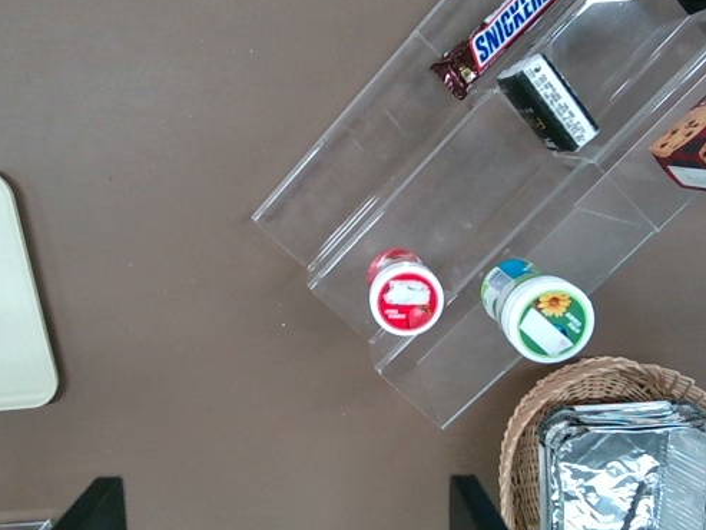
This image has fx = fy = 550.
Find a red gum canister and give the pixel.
(x=405, y=292)
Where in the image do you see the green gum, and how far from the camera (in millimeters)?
(x=542, y=312), 354 mm
